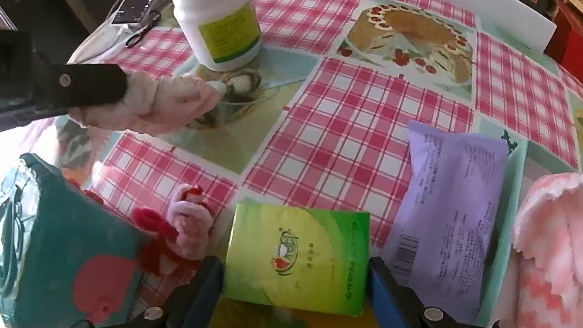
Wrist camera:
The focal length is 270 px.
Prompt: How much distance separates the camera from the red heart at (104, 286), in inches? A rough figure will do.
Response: ~4 inches

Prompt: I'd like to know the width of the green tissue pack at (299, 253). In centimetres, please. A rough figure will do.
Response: ~6 centimetres

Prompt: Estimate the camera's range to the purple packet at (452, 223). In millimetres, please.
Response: ~114 millimetres

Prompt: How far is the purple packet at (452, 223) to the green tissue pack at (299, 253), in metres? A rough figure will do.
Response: ~0.08 metres

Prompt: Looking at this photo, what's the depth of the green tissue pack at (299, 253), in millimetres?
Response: ~114 millimetres

